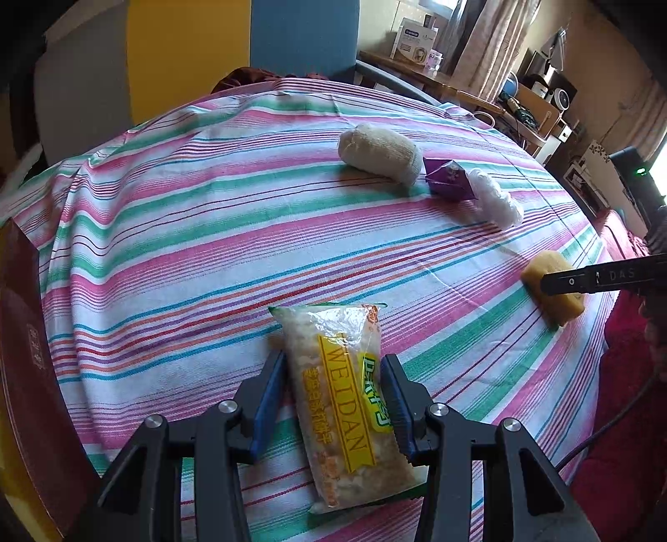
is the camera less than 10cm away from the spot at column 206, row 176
No.
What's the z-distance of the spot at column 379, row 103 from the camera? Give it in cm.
33.5cm.
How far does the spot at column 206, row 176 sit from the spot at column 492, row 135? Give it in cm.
61.2cm.
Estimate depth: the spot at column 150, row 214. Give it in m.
0.155m.
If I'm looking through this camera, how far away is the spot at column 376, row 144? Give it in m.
0.192m.
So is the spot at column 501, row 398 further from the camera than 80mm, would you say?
Yes.
